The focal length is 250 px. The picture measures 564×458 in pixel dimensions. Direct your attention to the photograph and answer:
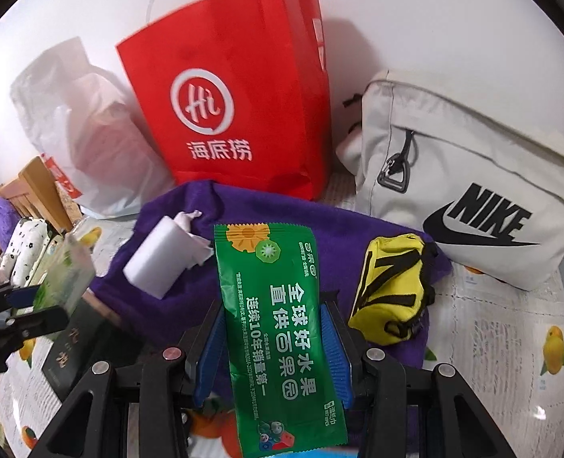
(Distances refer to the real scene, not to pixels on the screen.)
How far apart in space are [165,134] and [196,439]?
14.18 inches

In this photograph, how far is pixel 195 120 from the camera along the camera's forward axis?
262mm

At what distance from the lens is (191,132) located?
0.914 ft

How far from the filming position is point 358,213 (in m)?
0.26

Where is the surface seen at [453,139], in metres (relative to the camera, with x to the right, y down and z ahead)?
(0.161, -0.087, 0.180)

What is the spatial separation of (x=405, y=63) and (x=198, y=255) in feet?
1.20

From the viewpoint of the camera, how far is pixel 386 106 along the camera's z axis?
219 mm

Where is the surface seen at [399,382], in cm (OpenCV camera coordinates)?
(3.7, 4.7, 6.0)

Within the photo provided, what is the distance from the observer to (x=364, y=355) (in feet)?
0.25

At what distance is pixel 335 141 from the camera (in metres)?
0.34

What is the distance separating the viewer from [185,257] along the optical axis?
0.26m

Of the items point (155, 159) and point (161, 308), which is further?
point (155, 159)

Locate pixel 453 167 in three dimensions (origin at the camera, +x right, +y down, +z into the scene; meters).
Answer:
(0.161, -0.060, 0.187)

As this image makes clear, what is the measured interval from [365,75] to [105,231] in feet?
1.61

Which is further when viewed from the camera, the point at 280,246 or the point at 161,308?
the point at 161,308

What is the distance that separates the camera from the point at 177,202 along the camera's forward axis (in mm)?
327

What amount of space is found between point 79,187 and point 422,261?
0.45 meters

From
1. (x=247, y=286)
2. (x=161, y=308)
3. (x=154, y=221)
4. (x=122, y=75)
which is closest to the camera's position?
(x=247, y=286)

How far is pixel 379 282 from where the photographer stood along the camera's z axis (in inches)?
8.04

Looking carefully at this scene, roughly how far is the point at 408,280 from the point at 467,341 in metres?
0.10

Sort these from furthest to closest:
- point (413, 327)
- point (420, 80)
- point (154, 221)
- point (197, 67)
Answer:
point (154, 221), point (197, 67), point (420, 80), point (413, 327)

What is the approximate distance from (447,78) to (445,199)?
0.13 metres
